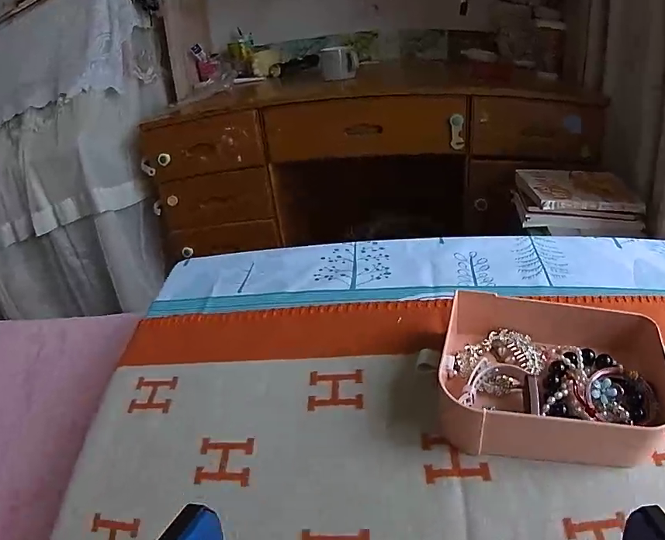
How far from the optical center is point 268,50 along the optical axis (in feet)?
4.872

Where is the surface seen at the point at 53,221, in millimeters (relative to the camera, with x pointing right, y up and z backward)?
(-819, 184, -1232)

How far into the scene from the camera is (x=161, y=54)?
4.383 feet

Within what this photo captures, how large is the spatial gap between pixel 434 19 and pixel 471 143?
0.617 meters

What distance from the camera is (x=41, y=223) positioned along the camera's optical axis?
122.7 cm

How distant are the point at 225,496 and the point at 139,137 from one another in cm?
124.1

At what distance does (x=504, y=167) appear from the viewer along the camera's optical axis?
1103 millimetres

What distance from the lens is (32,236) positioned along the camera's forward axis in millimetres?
1263

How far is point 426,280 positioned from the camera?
49.6cm

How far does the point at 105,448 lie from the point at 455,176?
1194mm

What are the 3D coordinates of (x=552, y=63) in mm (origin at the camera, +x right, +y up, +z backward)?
(564, 604, -1135)

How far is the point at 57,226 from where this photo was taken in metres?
1.240

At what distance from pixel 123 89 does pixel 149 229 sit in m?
0.436

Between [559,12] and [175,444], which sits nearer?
[175,444]

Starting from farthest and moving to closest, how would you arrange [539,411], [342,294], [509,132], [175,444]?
[509,132] > [342,294] > [175,444] > [539,411]

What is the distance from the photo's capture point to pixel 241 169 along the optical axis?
1226 mm

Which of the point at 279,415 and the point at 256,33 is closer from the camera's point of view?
the point at 279,415

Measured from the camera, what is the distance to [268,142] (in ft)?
3.866

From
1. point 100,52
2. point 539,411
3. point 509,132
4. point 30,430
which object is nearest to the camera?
point 539,411

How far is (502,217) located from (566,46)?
2.050 ft

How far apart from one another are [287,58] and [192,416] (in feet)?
4.562

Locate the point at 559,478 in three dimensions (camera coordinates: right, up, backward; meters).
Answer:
(0.153, -0.139, -0.275)

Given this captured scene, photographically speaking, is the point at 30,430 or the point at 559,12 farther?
the point at 559,12
